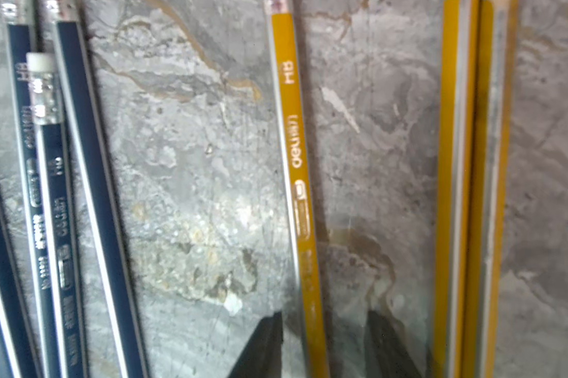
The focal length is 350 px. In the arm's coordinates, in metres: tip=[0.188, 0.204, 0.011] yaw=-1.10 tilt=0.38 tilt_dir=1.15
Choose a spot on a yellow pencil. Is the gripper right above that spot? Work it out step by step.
Yellow pencil: pixel (498, 11)
Going straight down, the gripper lands at: (333, 322)
Gap right in the picture ≈ 0.037 m
Gap up in the picture ≈ 0.079 m
Picture right, in the arm's axes = (cos(yaw), sin(yaw)) = (cos(-1.10), sin(-1.10)) = (0.454, -0.891)
Picture up, in the arm's axes = (-sin(yaw), cos(yaw)) = (0.891, 0.454)
Move = gap right · picture right + gap up · picture up = 0.037 · (0.454, -0.891) + 0.079 · (0.891, 0.454) = (0.087, 0.003) m
New position = tip + move = (0.188, 0.204) + (0.087, 0.003) = (0.275, 0.207) m
Length of the move = √(0.087² + 0.003²) = 0.087 m
Lined up (within 0.02 m)? 0.087 ≥ 0.02, so no
